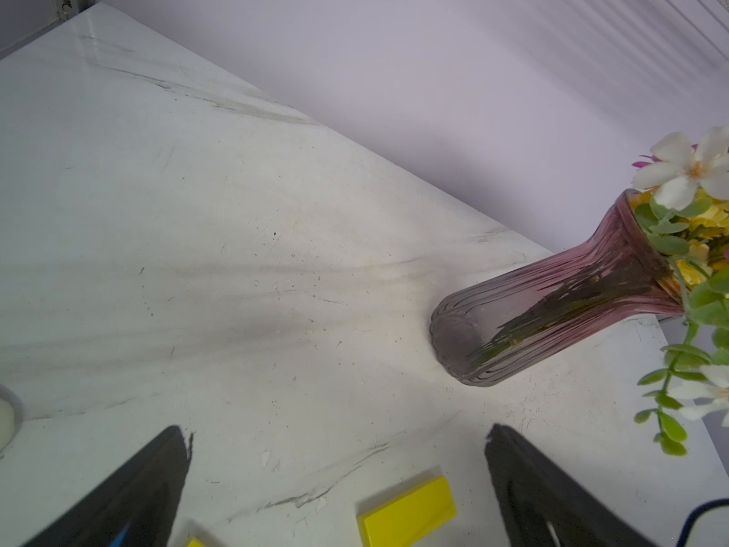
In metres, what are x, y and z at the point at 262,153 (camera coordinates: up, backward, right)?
(0.146, -0.387, -0.133)

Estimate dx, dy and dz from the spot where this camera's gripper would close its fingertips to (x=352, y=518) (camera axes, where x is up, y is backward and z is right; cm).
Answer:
(-13.8, -15.7, -0.3)

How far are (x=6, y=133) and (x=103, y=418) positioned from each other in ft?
0.842

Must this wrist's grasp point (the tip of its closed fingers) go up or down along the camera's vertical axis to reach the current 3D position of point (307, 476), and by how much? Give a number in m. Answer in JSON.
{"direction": "down", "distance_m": 0.106}

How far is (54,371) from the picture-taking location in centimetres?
19.9

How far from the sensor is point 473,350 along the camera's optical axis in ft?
1.130

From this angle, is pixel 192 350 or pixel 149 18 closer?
pixel 192 350

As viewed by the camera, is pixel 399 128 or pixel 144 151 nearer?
pixel 144 151

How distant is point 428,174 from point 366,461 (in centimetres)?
42.8

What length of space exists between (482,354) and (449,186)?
317 mm

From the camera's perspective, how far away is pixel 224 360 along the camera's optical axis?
0.845 feet

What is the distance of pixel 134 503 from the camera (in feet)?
0.222

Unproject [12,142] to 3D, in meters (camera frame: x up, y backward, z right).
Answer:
(0.109, -0.248, -0.313)

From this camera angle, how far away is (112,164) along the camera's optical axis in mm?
284

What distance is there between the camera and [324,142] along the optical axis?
456 mm

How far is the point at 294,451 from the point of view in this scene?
0.833 feet

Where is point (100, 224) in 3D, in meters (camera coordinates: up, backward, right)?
(0.041, -0.255, -0.235)

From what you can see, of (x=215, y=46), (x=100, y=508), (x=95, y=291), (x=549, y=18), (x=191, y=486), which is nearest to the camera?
(x=100, y=508)

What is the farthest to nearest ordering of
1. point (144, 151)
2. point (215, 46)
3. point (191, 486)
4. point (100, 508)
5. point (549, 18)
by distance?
point (215, 46) > point (549, 18) > point (144, 151) > point (191, 486) > point (100, 508)

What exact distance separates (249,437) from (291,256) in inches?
6.76

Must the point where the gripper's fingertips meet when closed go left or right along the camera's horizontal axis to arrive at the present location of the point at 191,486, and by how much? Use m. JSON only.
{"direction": "left", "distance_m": 0.116}

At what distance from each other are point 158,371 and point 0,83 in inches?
12.11

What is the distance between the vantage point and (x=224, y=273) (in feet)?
0.960

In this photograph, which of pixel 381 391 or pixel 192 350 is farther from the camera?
pixel 381 391

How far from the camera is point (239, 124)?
0.390 m

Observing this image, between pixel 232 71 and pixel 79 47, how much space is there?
177 millimetres

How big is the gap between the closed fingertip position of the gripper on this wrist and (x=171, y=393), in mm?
199
